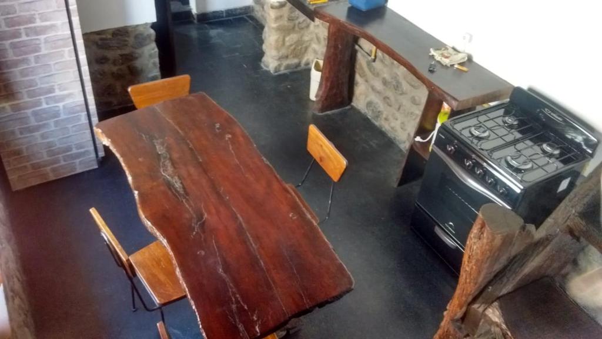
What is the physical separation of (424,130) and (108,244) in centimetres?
211

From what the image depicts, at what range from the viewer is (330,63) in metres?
3.98

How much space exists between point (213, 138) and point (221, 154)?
0.14m

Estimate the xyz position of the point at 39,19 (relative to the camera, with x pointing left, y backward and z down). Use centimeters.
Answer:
(146, -282, -84)

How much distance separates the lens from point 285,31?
4.48 meters

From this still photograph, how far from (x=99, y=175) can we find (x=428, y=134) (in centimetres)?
226

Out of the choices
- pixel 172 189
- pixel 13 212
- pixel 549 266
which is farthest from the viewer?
pixel 13 212

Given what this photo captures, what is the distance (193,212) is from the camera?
220 centimetres

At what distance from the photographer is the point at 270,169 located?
2.46 metres

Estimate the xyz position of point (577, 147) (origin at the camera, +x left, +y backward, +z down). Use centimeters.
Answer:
(-141, -257, -11)

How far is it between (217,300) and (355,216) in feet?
5.31

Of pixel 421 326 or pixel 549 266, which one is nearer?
pixel 549 266

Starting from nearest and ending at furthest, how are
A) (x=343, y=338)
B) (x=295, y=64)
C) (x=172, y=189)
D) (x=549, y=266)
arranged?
1. (x=549, y=266)
2. (x=172, y=189)
3. (x=343, y=338)
4. (x=295, y=64)

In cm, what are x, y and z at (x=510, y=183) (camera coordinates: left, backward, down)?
(-100, -241, 7)

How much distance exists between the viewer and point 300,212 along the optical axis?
2.27m

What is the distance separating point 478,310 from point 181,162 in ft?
4.79

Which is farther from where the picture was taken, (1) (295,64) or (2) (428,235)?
(1) (295,64)

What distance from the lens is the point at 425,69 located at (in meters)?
3.00

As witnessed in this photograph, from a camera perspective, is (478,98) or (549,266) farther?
(478,98)

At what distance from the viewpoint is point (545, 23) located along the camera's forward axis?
2.62 metres

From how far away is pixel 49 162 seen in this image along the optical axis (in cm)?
334

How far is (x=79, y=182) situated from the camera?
3441 mm

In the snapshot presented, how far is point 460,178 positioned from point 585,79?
2.54 feet
